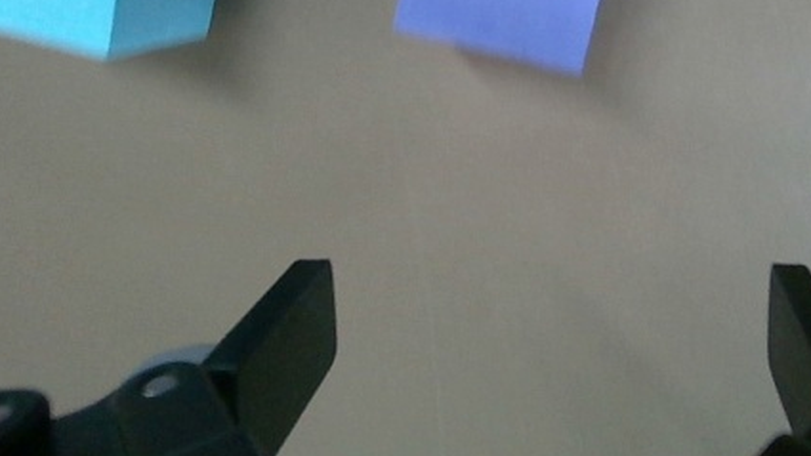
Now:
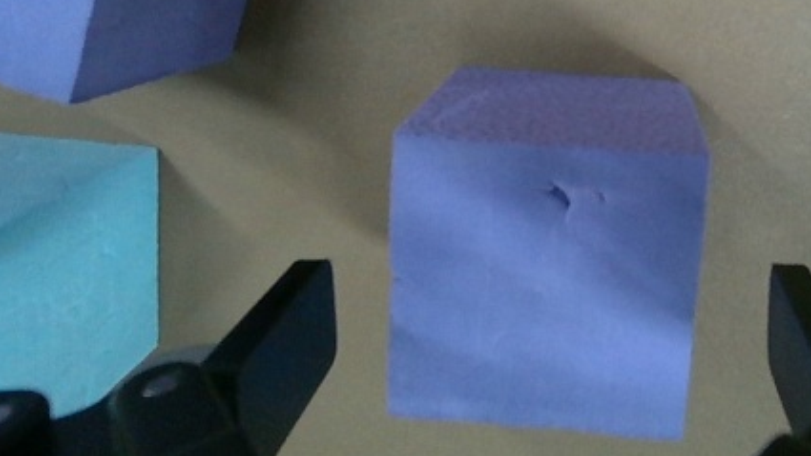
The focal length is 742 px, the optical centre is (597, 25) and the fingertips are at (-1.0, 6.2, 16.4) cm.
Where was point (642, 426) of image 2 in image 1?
[558, 56]
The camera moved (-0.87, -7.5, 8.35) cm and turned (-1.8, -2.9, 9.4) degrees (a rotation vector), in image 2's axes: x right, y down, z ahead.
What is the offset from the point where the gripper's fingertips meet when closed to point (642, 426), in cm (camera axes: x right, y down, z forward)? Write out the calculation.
Same point in image 1: (558, 56)
Lens distortion: small
With the camera's turn undone = (558, 56) rotated by (1.8, 2.9, -9.4) degrees = (599, 36)
Shift in y = 36 - 426 = -390 px
Pixels from centre = 36 - 25 = 11 px
Depth = (focal length × move down - pixels from centre × move ahead) / shift = (742 × (-7.5) - 11 × 8.35) / (-390) = (-5565 - 91.85) / (-390) = -5656.85 / (-390) = 14.5 cm
Right of the camera = (x - centre x) × depth / focal length = (642 - 597) × 14.5 / 742 = 0.9 cm
Down from the camera = (y - centre y) × depth / focal length = (426 - 25) × 14.5 / 742 = 7.8 cm
From the fingertips = (right, down, depth) - fingertips = (0.9, 7.8, 14.5) - (-1.0, 6.2, 16.4) = (1.9, 1.6, -1.9) cm
If I closed now, would that point be between the fingertips? maybe
